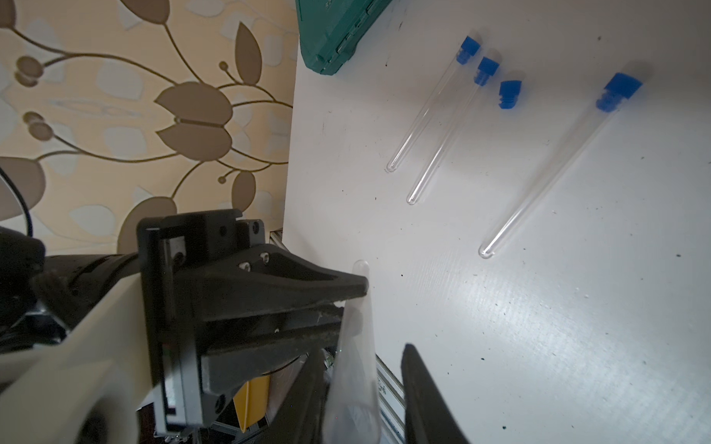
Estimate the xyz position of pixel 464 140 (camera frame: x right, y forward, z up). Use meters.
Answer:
(0.112, 0.264, 0.078)

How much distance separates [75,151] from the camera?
1.525 ft

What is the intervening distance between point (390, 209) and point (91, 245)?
0.598m

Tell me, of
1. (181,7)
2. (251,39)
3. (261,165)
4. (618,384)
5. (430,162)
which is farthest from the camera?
(261,165)

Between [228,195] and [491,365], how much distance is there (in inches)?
24.34

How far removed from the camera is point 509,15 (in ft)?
0.736

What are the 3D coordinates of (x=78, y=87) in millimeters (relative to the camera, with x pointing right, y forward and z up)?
(-476, 442, 215)

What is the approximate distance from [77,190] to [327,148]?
0.472 metres

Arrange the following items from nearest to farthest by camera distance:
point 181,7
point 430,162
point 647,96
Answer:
point 647,96 → point 430,162 → point 181,7

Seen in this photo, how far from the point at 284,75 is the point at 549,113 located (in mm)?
593

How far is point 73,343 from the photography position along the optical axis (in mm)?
86

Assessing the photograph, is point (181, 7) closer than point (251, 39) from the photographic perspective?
Yes

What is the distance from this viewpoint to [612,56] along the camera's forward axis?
0.580 feet

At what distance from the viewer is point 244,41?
0.558m

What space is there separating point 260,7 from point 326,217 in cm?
46.5

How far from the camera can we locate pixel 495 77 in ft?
0.777

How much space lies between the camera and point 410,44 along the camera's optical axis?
1.012ft

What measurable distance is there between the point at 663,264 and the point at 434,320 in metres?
0.196

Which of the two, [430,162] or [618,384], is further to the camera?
[430,162]

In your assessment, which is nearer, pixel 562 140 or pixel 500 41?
pixel 562 140

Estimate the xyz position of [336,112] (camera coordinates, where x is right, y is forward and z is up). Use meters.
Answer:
(-0.031, 0.436, 0.174)

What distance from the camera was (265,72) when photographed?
60.2cm

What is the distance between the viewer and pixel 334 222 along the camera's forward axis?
46.4 cm
